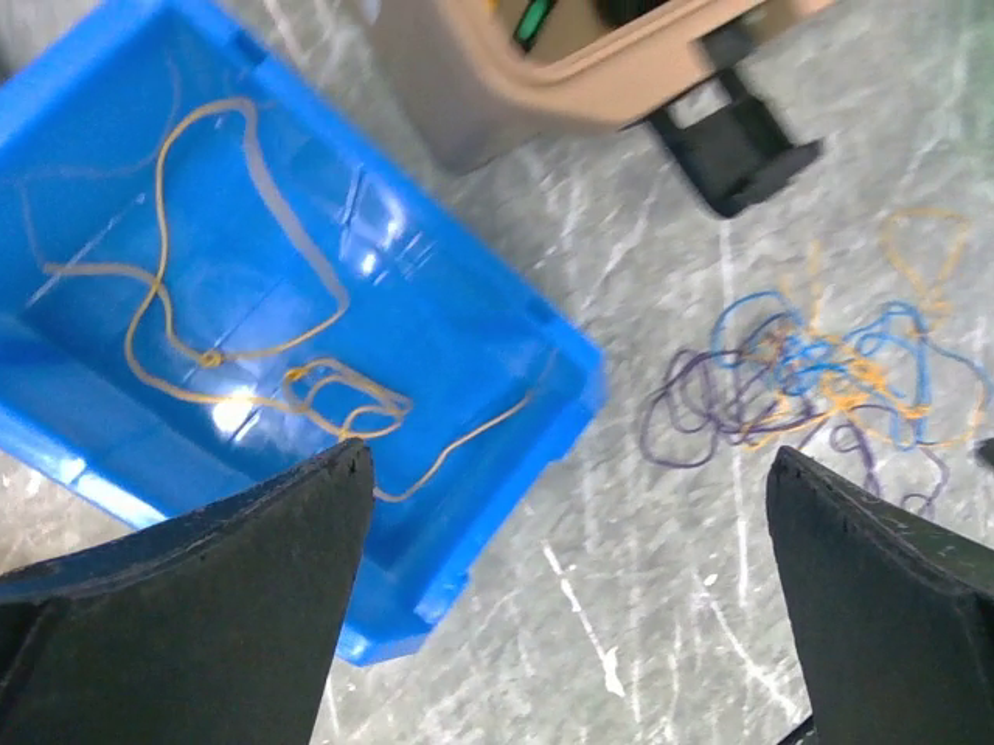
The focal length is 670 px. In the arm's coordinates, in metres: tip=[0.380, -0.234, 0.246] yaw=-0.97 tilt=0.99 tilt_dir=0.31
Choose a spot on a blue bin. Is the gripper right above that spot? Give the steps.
Blue bin: pixel (446, 332)
Spot straight below the gripper: (420, 423)
Gap right in the image ~ 0.013 m
Gap up in the image ~ 0.048 m
Image right, in the arm's axes = (cos(yaw), sin(yaw)) = (cos(-0.97), sin(-0.97)) = (0.565, -0.825)
Image up, in the arm's axes = (-sin(yaw), cos(yaw)) = (0.825, 0.565)
Move = gap right * image right + gap up * image up = 0.013 * (0.565, -0.825) + 0.048 * (0.825, 0.565) = (0.047, 0.016) m
Target = tip + move = (0.380, -0.234) + (0.047, 0.016) = (0.427, -0.218) m
Distance to move = sqrt(0.047**2 + 0.016**2) = 0.050 m
Lined up (within 0.02 m)? 0.050 >= 0.02, so no
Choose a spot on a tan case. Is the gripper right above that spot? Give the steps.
Tan case: pixel (486, 93)
Spot straight below the gripper: (420, 423)
Gap right in the image ~ -0.007 m (measured in the arm's xy plane; from this camera angle, the point appears right of the landing spot)
Gap up in the image ~ 0.105 m
Image right, in the arm's axes = (cos(yaw), sin(yaw)) = (cos(-0.97), sin(-0.97)) = (0.565, -0.825)
Image up, in the arm's axes = (-sin(yaw), cos(yaw)) = (0.825, 0.565)
Move = gap right * image right + gap up * image up = -0.007 * (0.565, -0.825) + 0.105 * (0.825, 0.565) = (0.083, 0.065) m
Target = tip + move = (0.380, -0.234) + (0.083, 0.065) = (0.463, -0.169) m
Distance to move = sqrt(0.083**2 + 0.065**2) = 0.105 m
Lined up (within 0.02 m)? 0.105 >= 0.02, so no
